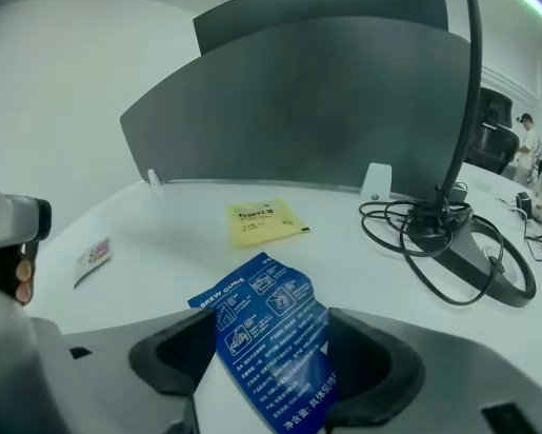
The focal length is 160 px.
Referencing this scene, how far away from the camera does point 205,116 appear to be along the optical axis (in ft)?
0.855

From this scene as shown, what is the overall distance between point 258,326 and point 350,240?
12.7cm

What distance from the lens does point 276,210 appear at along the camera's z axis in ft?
0.697

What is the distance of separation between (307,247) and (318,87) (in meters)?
0.203

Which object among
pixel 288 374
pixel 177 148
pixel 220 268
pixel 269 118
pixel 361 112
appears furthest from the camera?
pixel 177 148

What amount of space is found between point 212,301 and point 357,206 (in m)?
0.217

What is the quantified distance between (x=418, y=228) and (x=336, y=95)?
0.625 ft

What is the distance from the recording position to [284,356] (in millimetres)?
76

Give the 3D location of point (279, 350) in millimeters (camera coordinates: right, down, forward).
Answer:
(5, 81, 79)

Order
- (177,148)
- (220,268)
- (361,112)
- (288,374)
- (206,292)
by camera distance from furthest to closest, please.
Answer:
(177,148)
(361,112)
(220,268)
(206,292)
(288,374)

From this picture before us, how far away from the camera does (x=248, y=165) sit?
0.958 ft

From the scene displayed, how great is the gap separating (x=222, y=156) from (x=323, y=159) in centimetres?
19.1

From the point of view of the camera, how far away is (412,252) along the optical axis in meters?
0.119

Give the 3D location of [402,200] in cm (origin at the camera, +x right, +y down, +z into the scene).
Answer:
(19.4, -2.7, 19.6)

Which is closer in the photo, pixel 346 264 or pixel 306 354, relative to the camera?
pixel 306 354

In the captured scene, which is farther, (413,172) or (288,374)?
(413,172)

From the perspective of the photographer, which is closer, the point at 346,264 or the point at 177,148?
the point at 346,264

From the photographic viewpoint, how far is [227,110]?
23.9 centimetres

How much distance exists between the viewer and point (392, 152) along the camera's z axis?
17.9cm

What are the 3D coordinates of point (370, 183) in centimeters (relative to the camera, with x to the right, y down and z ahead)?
(14.5, -5.0, 20.8)

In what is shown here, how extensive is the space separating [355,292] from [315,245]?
0.062m

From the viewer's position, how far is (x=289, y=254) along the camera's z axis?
0.508 feet

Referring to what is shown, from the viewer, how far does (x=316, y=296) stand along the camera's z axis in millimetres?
113
